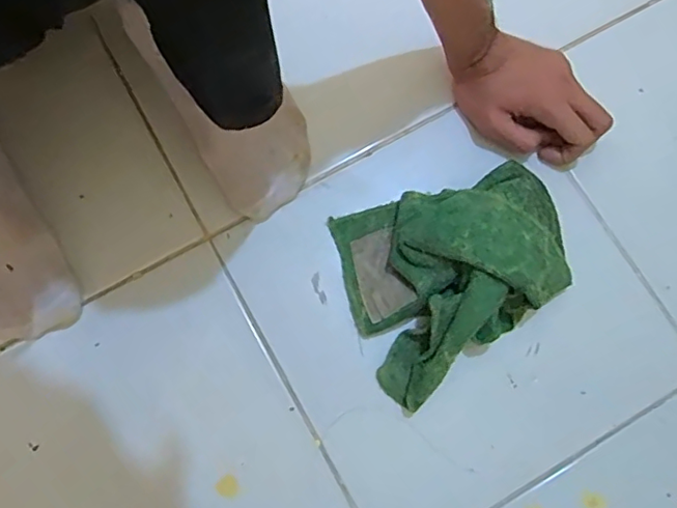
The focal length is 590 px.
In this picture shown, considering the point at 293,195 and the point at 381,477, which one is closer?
the point at 381,477

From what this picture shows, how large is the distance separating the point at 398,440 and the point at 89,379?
25.1 centimetres

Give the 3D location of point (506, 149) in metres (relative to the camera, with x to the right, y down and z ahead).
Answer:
(0.144, -0.089, 0.506)

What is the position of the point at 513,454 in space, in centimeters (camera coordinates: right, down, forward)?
(13.5, 15.5, 45.5)

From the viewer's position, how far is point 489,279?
43.2cm

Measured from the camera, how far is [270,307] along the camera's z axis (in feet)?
1.601

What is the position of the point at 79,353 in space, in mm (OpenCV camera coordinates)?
(-209, 80, 475)

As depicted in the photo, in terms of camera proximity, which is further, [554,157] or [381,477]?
[554,157]

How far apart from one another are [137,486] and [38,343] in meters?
0.139

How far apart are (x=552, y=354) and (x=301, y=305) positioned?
0.207 metres

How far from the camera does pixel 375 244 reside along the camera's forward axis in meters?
0.489

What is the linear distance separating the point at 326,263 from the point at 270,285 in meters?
0.050

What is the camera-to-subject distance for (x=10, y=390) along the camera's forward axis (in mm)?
468

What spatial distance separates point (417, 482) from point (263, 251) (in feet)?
0.728

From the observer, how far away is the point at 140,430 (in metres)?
0.463

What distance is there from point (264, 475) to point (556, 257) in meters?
0.281

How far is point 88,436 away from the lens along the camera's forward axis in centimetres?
46.4

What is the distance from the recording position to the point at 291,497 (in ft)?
1.473

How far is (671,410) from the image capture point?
1.519ft

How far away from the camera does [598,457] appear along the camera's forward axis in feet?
1.513
